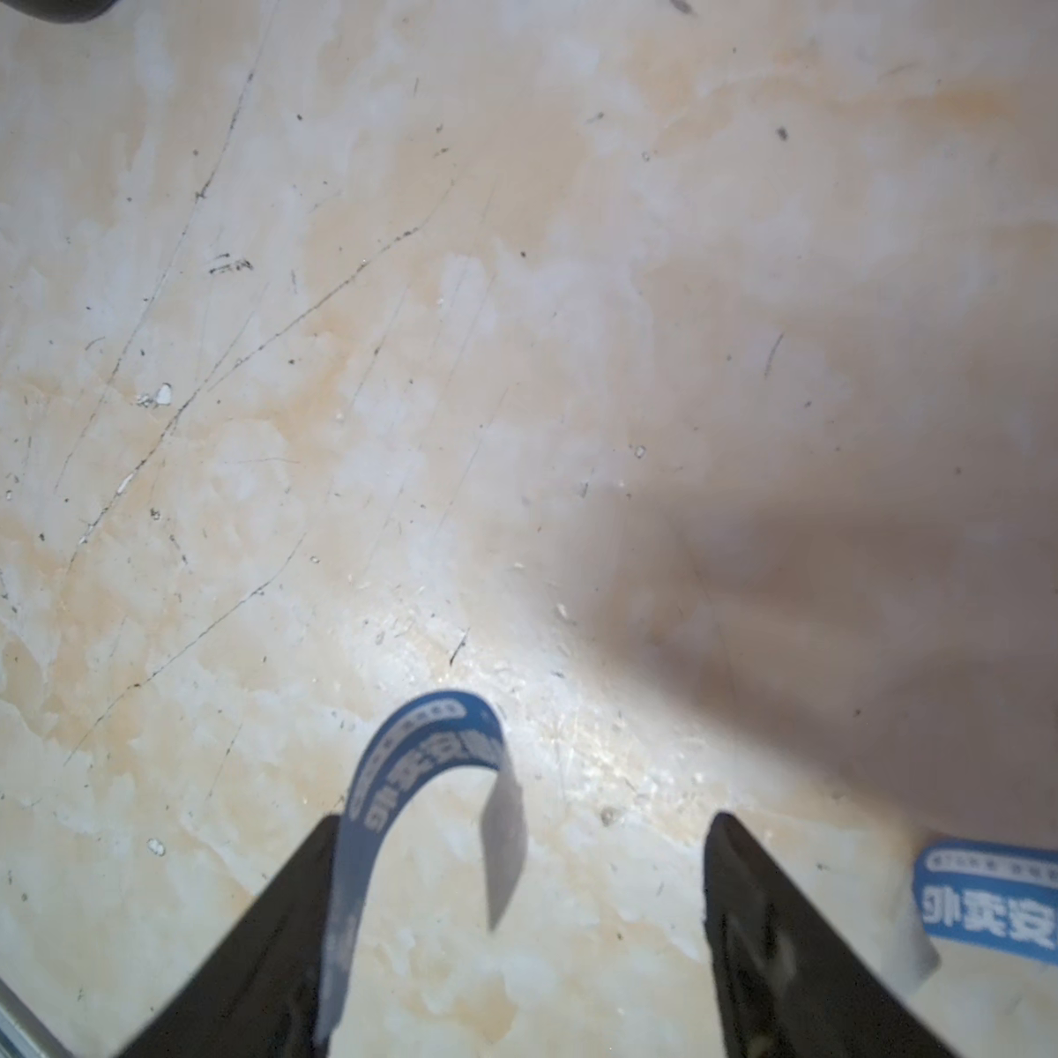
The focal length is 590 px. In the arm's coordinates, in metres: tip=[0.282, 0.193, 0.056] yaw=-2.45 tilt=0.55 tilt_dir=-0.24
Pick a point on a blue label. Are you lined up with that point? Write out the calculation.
Blue label: pixel (981, 879)
Spot straight below the gripper: (598, 737)
Gap right in the picture ~ 0.078 m
Gap up in the picture ~ -0.016 m
Picture right, in the arm's axes = (cos(yaw), sin(yaw)) = (cos(-2.45), sin(-2.45)) = (-0.770, -0.638)
Picture up, in the arm's axes = (-sin(yaw), cos(yaw)) = (0.638, -0.770)
Move = gap right * picture right + gap up * picture up = 0.078 * (-0.770, -0.638) + (-0.016) * (0.638, -0.770) = (-0.070, -0.037) m
Target = tip + move = (0.282, 0.193) + (-0.070, -0.037) = (0.212, 0.156) m
Distance to move = sqrt((-0.070)**2 + (-0.037)**2) = 0.079 m
Lined up (within 0.02 m)? 0.079 >= 0.02, so no
